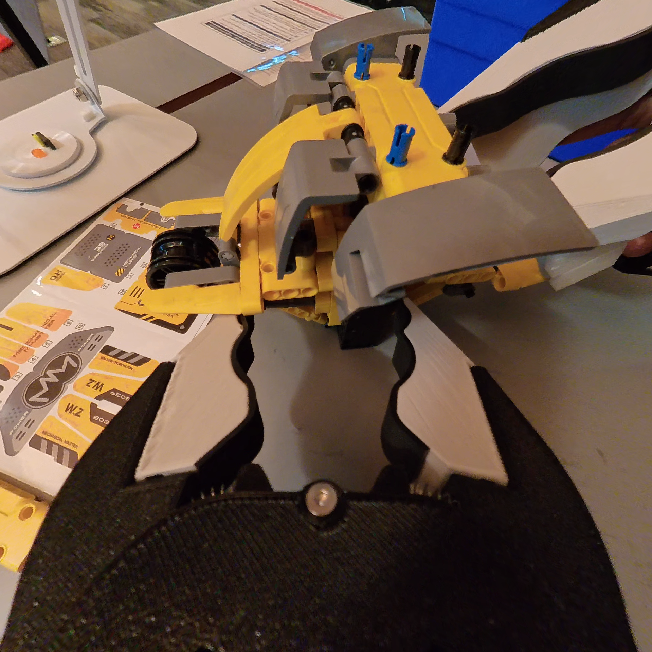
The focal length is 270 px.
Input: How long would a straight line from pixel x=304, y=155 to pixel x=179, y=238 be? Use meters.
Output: 0.074
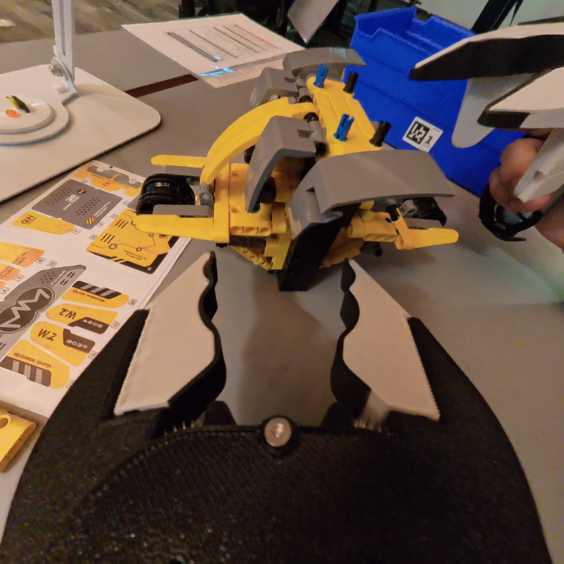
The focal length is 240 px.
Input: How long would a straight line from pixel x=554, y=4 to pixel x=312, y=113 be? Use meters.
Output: 6.851
